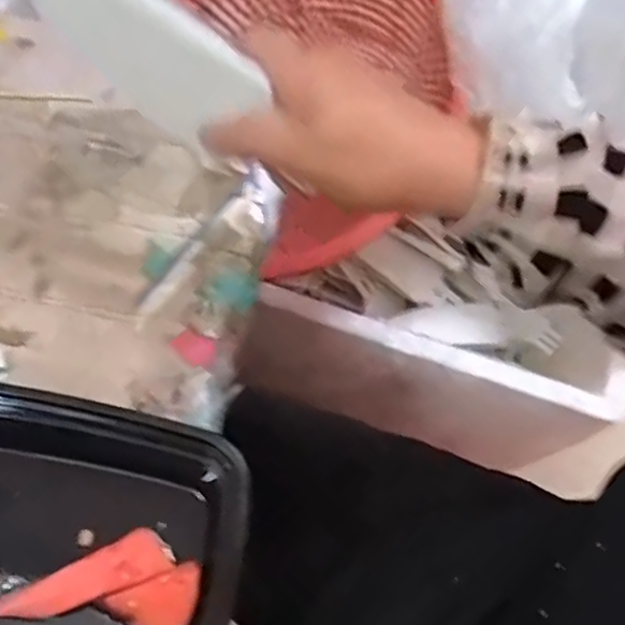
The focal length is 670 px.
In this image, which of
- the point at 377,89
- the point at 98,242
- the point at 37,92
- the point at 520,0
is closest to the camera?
the point at 377,89

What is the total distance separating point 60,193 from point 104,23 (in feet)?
0.472

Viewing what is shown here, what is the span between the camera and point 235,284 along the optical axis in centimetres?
41.1

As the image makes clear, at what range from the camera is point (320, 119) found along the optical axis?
306 millimetres

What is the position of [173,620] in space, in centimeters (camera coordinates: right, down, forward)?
(-6.8, 15.0, 30.9)

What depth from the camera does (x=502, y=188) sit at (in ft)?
0.977

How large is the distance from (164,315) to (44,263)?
0.086 m

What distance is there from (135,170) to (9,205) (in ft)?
0.280

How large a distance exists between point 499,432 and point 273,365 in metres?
0.266

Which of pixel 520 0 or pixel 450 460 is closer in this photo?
pixel 450 460

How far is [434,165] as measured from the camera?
0.303 metres

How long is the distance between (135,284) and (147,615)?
0.191 metres

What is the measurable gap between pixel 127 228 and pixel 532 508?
12.43 inches

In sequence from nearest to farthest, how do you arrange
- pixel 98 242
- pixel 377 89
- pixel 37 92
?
pixel 377 89
pixel 98 242
pixel 37 92

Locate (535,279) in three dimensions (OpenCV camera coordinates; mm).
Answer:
(100, -14, 315)

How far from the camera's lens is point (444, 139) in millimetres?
304

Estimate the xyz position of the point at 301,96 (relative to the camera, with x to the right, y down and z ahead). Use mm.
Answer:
(-6, -97, 309)

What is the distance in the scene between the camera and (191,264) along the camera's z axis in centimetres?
40.9

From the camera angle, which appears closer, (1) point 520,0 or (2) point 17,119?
(2) point 17,119

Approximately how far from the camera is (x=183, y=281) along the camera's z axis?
1.327 ft

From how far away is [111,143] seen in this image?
0.452 meters

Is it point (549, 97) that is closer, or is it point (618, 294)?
point (618, 294)

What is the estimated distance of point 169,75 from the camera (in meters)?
0.323
